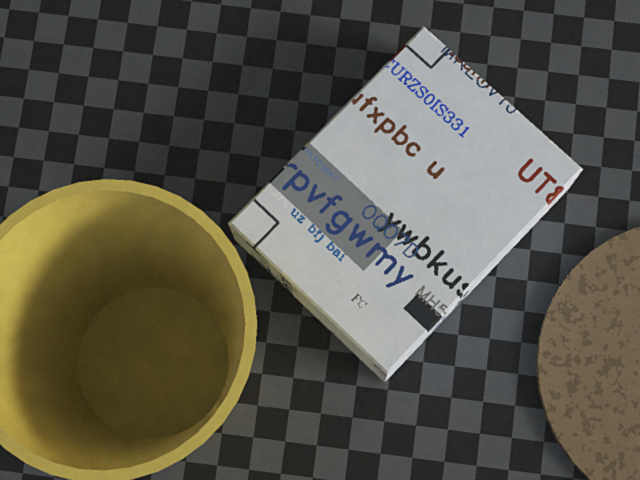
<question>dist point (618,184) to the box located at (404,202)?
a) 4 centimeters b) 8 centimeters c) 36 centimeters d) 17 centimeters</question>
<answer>b) 8 centimeters</answer>
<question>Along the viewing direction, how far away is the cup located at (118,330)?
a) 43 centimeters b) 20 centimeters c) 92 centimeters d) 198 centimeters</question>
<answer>a) 43 centimeters</answer>
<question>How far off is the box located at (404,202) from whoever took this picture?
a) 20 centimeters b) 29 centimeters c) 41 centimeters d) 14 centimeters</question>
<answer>c) 41 centimeters</answer>
